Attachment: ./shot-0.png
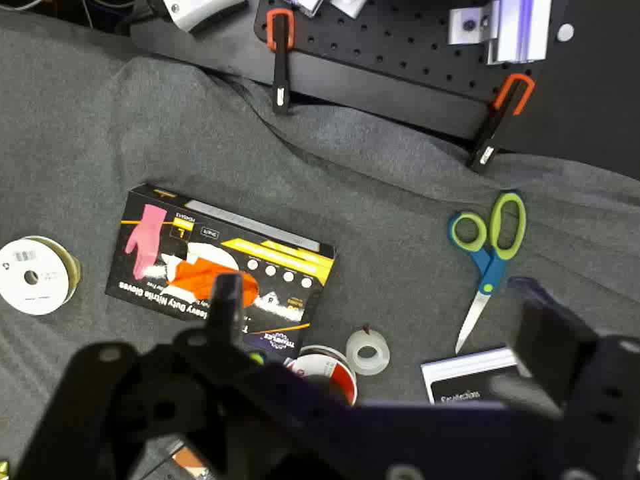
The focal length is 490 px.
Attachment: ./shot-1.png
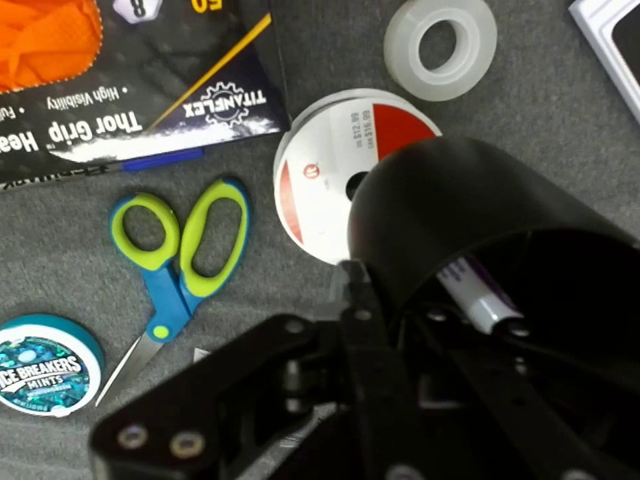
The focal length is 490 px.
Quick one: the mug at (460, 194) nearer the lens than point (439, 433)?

No.

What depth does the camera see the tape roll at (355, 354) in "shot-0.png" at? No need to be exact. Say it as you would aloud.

Six hundred nineteen millimetres.

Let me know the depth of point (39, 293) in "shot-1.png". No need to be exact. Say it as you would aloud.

Three hundred twenty-one millimetres.

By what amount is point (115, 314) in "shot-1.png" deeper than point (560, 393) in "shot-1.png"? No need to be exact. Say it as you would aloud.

Two hundred twenty-three millimetres.

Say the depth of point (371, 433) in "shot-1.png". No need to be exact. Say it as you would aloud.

Seventy-seven millimetres.

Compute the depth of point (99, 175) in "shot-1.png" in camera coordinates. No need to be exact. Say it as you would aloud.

Two hundred eighty-eight millimetres.

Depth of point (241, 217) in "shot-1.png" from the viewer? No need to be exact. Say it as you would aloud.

Three hundred thirteen millimetres.

